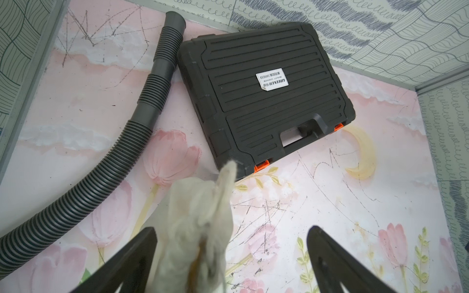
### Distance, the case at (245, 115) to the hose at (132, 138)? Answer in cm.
20.6 cm

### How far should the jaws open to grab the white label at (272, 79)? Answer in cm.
4.1 cm

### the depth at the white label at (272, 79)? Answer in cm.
35.5 cm

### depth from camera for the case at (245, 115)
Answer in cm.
31.8 cm

